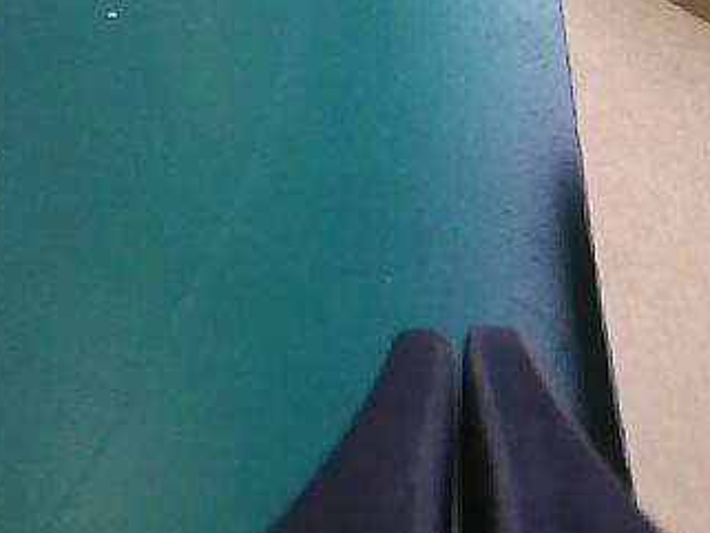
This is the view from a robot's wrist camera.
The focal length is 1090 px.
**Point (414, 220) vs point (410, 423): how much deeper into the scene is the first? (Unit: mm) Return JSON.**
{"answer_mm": 287}

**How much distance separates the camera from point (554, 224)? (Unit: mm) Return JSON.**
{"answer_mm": 374}

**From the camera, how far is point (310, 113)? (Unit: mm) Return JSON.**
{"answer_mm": 430}

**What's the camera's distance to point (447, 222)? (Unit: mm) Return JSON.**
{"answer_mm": 381}

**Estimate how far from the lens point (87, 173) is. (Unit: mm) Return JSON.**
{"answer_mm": 419}

